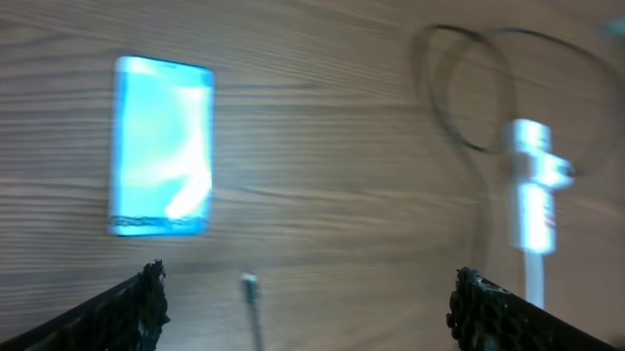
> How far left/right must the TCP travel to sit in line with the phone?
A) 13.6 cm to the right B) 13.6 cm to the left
B) 13.6 cm to the left
